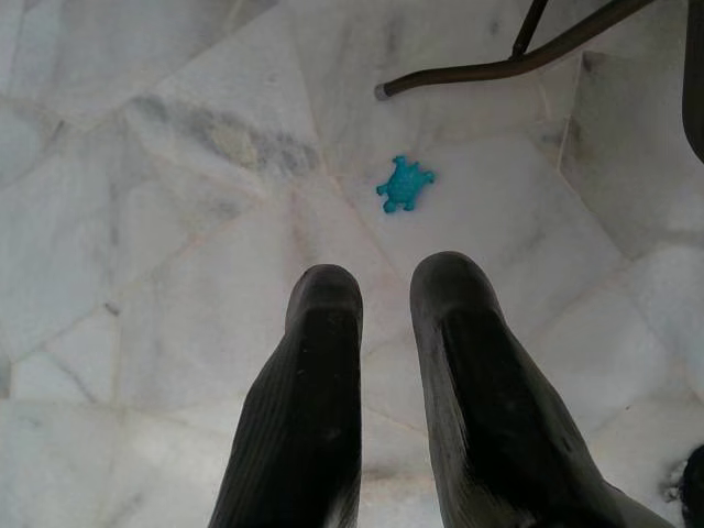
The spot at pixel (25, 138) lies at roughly 842 millimeters from the camera.
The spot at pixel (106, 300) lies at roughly 730 millimeters from the camera.
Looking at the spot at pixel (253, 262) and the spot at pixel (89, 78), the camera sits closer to the spot at pixel (253, 262).
